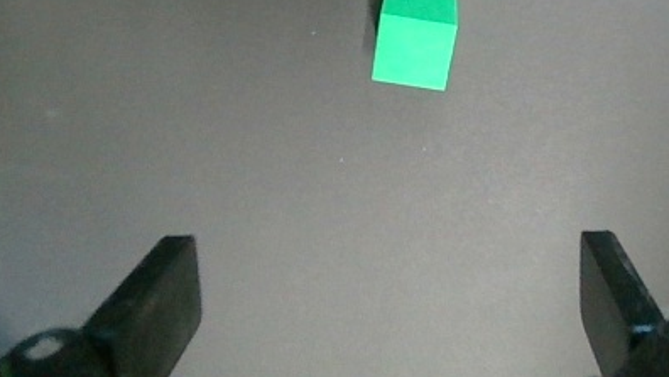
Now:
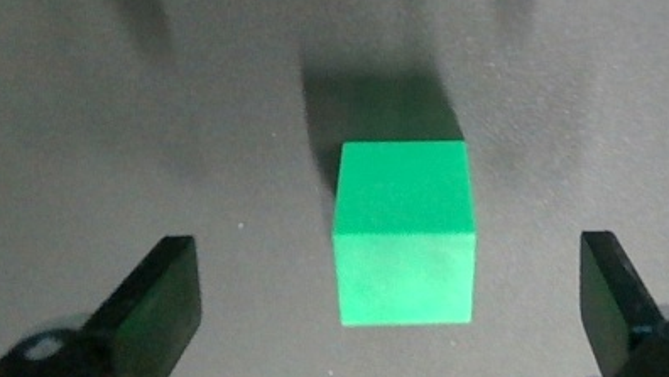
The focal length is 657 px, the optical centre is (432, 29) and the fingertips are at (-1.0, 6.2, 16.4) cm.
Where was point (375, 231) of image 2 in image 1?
[402, 15]
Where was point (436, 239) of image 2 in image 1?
[435, 25]
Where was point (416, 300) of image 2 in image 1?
[417, 67]
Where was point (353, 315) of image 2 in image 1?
[380, 73]
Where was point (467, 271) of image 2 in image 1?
[448, 50]
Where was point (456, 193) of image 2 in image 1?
[448, 7]
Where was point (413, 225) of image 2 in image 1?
[422, 17]
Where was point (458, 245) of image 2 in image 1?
[446, 31]
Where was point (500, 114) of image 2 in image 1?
out of view
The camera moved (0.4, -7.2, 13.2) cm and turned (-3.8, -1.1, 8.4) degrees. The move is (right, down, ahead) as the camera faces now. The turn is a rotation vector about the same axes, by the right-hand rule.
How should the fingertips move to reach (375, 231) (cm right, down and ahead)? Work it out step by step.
Match in image 1: (402, 15)
Lens distortion: small
With the camera's turn undone = (402, 15) rotated by (3.8, 1.1, -8.4) degrees = (410, -25)
Shift in y = -25 − 231 = -256 px
Pixels from centre = -25 − 29 = -54 px
Depth = (focal length × move down − pixels from centre × move ahead) ÷ shift = (657 × (-7.2) − (-54) × 13.2) ÷ (-256) = (-4730.4 − (-712.8)) ÷ (-256) = -4017.6 ÷ (-256) = 15.7 cm
Right of the camera = (x − centre x) × depth ÷ focal length = (375 − 432) × 15.7 ÷ 657 = -1.4 cm
Down from the camera = (y − centre y) × depth ÷ focal length = (231 − 29) × 15.7 ÷ 657 = 4.8 cm
Offset = (right, down, depth) − fingertips = (-1.4, 4.8, 15.7) − (-1.0, 6.2, 16.4) = (-0.4, -1.4, -0.7) cm
Would closing now pinch that exact spot? maybe
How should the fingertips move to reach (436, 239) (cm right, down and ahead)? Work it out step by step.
Match in image 1: (435, 25)
Lens distortion: small
With the camera's turn undone = (435, 25) rotated by (3.8, 1.1, -8.4) degrees = (444, -20)
Shift in y = -20 − 239 = -259 px
Pixels from centre = -20 − 29 = -49 px
Depth = (focal length × move down − pixels from centre × move ahead) ÷ shift = (657 × (-7.2) − (-49) × 13.2) ÷ (-259) = (-4730.4 − (-646.8)) ÷ (-259) = -4083.6 ÷ (-259) = 15.8 cm
Right of the camera = (x − centre x) × depth ÷ focal length = (436 − 432) × 15.8 ÷ 657 = 0.1 cm
Down from the camera = (y − centre y) × depth ÷ focal length = (239 − 29) × 15.8 ÷ 657 = 5.1 cm
Offset = (right, down, depth) − fingertips = (0.1, 5.1, 15.8) − (-1.0, 6.2, 16.4) = (1.1, -1.1, -0.6) cm
Would closing now pinch that exact spot? maybe
